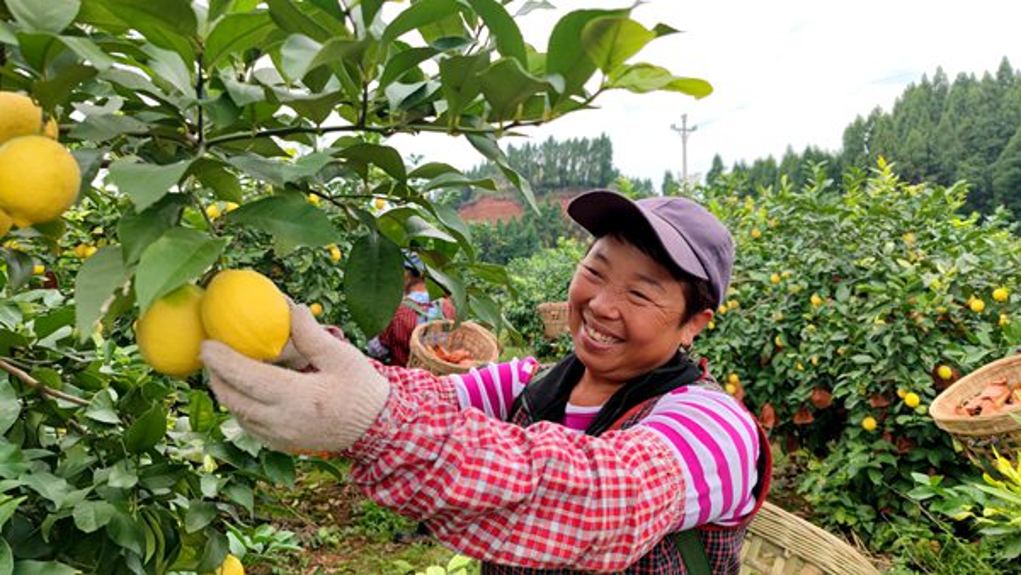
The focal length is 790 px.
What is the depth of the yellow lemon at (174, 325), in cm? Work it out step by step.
Edges: (184, 285), (184, 378)
True size ≈ 7.7 cm
Size in pixels = 378 - 285 = 93 px
Distance from the camera = focal length × true size / size in pixels = 790 × 7.7 / 93 = 65.4 cm
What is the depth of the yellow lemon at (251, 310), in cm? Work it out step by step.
Edges: (249, 269), (249, 358)
True size ≈ 7.4 cm
Size in pixels = 358 - 269 = 89 px
Distance from the camera = focal length × true size / size in pixels = 790 × 7.4 / 89 = 65.7 cm
